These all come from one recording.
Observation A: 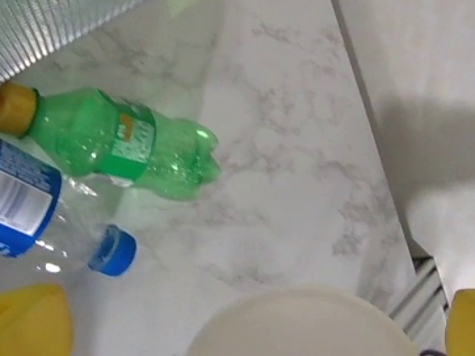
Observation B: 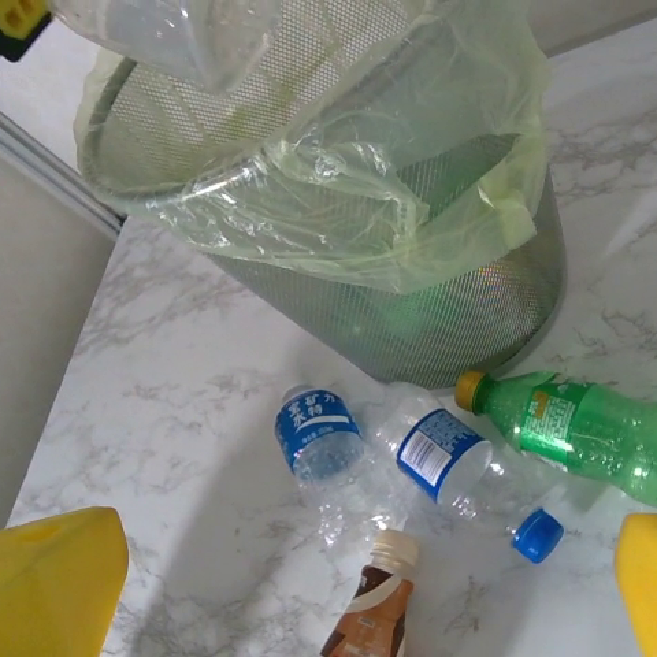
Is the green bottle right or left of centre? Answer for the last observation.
right

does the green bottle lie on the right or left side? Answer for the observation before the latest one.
left

